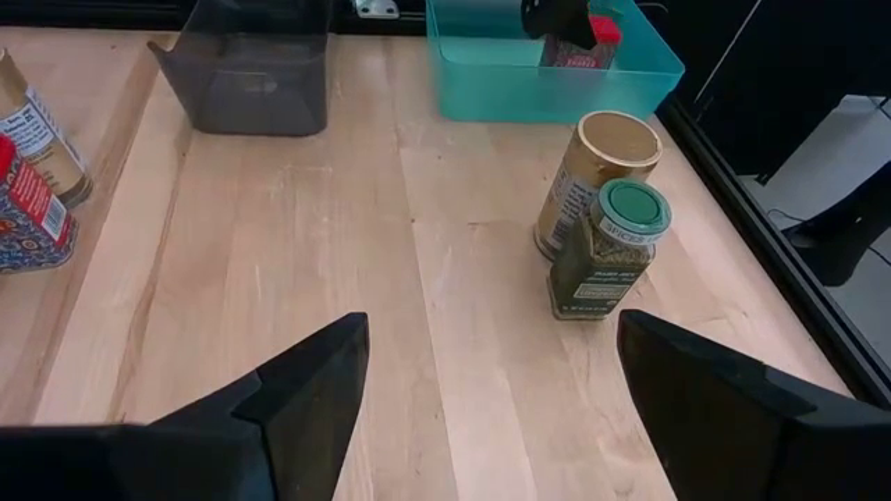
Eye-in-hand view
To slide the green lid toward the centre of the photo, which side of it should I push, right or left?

right

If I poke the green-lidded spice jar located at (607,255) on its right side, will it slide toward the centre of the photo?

yes

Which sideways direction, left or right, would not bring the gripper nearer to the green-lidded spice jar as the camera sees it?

left

